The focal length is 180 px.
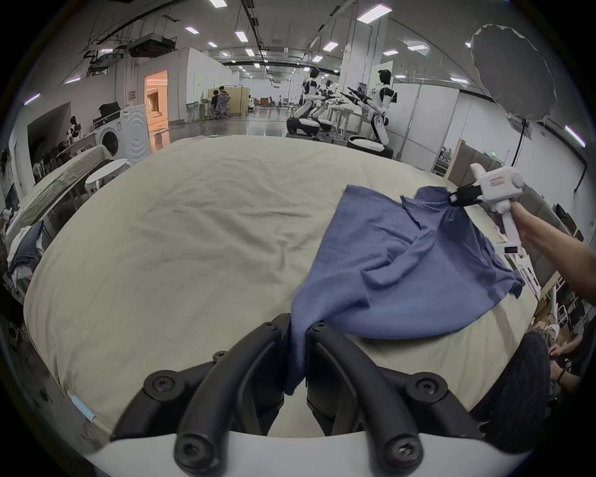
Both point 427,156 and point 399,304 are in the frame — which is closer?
point 399,304

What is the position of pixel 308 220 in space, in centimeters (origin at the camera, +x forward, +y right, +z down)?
(31.9, 1.9, -3.4)

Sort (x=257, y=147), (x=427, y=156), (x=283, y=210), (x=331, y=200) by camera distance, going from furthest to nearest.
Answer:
(x=427, y=156), (x=257, y=147), (x=331, y=200), (x=283, y=210)

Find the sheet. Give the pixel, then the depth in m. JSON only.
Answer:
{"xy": [176, 241], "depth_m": 0.235}

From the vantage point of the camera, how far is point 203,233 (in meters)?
0.26

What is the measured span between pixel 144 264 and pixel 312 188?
0.38m

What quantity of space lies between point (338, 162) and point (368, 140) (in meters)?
2.31

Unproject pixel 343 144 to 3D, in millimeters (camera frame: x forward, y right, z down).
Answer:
(3320, 966, -2019)

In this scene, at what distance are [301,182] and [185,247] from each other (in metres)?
0.32

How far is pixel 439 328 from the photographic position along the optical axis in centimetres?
14.9

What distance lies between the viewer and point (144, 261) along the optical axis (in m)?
0.20

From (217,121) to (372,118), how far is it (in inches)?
211.18

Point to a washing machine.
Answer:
(124, 138)

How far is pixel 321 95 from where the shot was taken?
287.7 cm

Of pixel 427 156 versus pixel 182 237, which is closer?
pixel 182 237

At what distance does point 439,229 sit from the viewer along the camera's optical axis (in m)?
0.33

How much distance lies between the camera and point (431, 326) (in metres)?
0.15

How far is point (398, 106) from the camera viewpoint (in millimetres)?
2755

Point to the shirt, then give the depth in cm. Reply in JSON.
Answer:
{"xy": [403, 267], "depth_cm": 23.2}

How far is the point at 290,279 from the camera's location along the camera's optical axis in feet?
0.72
